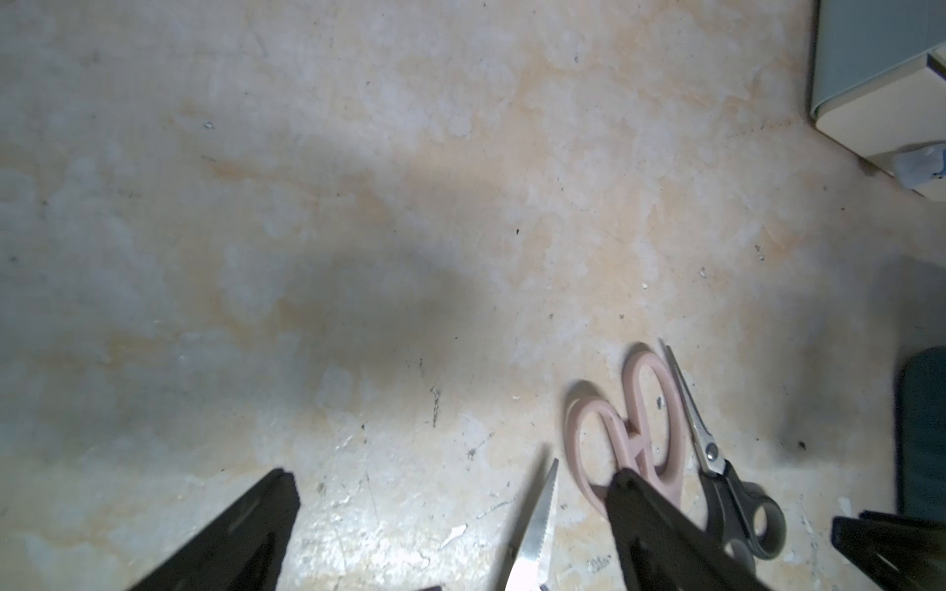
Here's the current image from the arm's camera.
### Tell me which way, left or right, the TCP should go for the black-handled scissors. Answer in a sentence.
In this image, the black-handled scissors sit on the gripper's right.

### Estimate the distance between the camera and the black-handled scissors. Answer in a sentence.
Measured from the camera, the black-handled scissors are 189mm away.

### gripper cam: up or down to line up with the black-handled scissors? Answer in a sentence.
To aim directly at the black-handled scissors, the end effector must shift, in its own camera frame, down.

